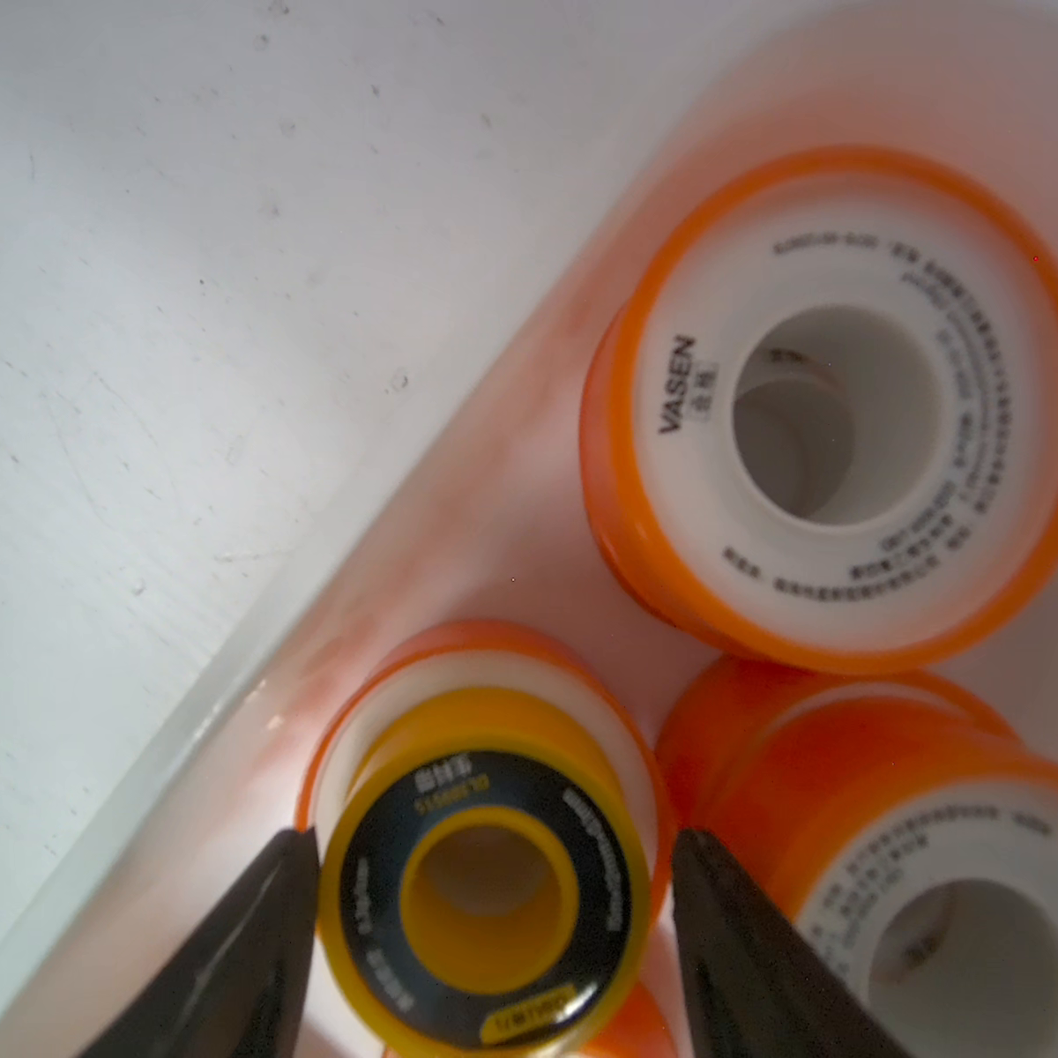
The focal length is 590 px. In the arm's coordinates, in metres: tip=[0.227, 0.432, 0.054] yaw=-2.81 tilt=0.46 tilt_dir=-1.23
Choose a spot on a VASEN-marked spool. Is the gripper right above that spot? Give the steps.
VASEN-marked spool: pixel (686, 384)
Going straight down, the gripper lands at: (487, 762)
Offset right in the image: about 0.028 m
Offset up in the image: about 0.070 m
Image right, in the arm's axes = (cos(yaw), sin(yaw)) = (cos(-2.81), sin(-2.81)) = (-0.946, -0.326)
Image up, in the arm's axes = (-sin(yaw), cos(yaw)) = (0.326, -0.946)
Move = offset right * image right + offset up * image up = 0.028 * (-0.946, -0.326) + 0.070 * (0.326, -0.946) = (-0.004, -0.075) m
Goal = tip + move = (0.227, 0.432) + (-0.004, -0.075) = (0.223, 0.357) m
Distance to move = sqrt((-0.004)^2 + (-0.075)^2) = 0.075 m
Lined up (within 0.02 m)? 0.075 >= 0.02, so no
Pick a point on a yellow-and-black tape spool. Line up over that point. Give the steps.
Yellow-and-black tape spool: pixel (486, 780)
Going straight down, the gripper lands at: (487, 762)
Offset right in the image: about 0.000 m
Offset up in the image: about 0.018 m, ignoring height (the point only appears below the landing spot because of the viewpoint)
Image right, in the arm's axes = (cos(yaw), sin(yaw)) = (cos(-2.81), sin(-2.81)) = (-0.946, -0.326)
Image up, in the arm's axes = (-sin(yaw), cos(yaw)) = (0.326, -0.946)
Move = offset right * image right + offset up * image up = 0.000 * (-0.946, -0.326) + 0.018 * (0.326, -0.946) = (0.006, -0.017) m
Goal = tip + move = (0.227, 0.432) + (0.006, -0.017) = (0.233, 0.415) m
Distance to move = sqrt(0.006^2 + (-0.017)^2) = 0.018 m
Lined up to begin with (within 0.02 m)? 0.018 < 0.02, so yes
